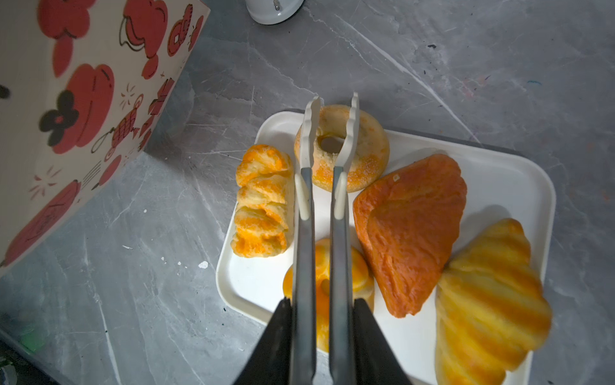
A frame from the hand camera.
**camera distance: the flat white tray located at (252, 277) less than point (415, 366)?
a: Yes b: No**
b

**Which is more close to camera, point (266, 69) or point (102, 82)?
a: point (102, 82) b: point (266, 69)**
a

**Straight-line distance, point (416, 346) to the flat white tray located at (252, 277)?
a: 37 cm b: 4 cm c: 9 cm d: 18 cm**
d

